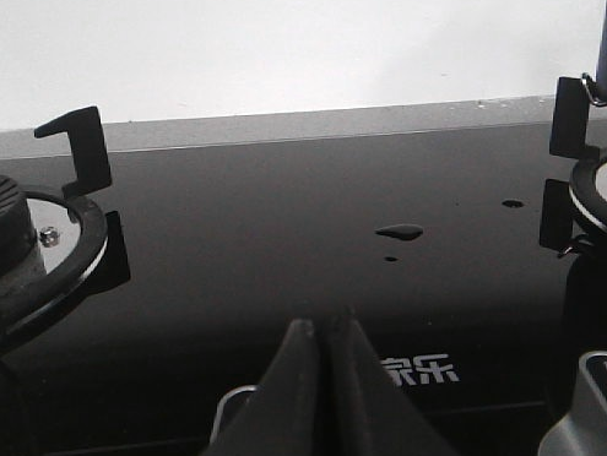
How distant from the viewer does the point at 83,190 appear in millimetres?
364

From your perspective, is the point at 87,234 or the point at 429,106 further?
the point at 429,106

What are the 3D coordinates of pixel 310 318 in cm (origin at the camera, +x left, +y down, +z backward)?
(-0.3, 3.9, -26.5)

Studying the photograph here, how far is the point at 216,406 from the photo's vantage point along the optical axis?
0.719 ft

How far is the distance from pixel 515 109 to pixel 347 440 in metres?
0.50

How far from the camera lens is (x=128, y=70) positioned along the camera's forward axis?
20.54 inches

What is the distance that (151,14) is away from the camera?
19.77 inches

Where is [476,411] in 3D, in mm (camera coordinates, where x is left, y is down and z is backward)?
(-59, 62, -207)

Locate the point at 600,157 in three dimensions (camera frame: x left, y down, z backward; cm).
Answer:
(-18.5, -4.4, -37.0)

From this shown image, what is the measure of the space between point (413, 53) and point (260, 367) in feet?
1.26

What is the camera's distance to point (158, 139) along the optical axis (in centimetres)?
49.5

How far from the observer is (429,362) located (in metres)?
0.23

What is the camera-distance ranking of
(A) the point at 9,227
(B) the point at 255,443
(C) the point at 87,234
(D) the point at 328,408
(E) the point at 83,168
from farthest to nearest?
(E) the point at 83,168, (C) the point at 87,234, (A) the point at 9,227, (D) the point at 328,408, (B) the point at 255,443

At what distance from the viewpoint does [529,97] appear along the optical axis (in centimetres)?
55.5

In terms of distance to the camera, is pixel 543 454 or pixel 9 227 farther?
pixel 9 227

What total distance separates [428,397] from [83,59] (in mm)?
429

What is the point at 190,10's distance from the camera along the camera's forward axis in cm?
50.3

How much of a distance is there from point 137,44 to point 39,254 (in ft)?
0.85

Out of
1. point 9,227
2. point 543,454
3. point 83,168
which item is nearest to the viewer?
point 543,454

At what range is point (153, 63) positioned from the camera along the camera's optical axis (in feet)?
1.71

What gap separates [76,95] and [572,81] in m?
0.40

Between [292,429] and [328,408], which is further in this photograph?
[328,408]

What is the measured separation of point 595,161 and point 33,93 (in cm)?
44.9
